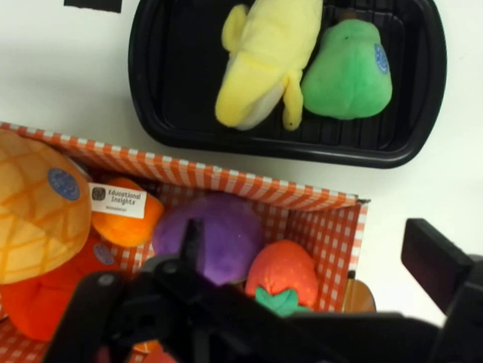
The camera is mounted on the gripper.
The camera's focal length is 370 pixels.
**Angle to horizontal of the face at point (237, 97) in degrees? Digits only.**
10

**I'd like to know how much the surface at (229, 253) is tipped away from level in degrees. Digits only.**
18

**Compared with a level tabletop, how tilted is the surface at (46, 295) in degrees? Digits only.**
9

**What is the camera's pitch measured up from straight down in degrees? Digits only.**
3

